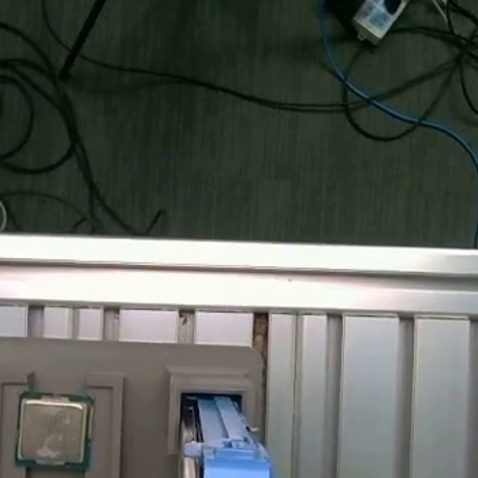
1. is the processor chip over 0.015 m wide
Yes.
2. depth of the processor chip
Measure in m.
0.267 m.
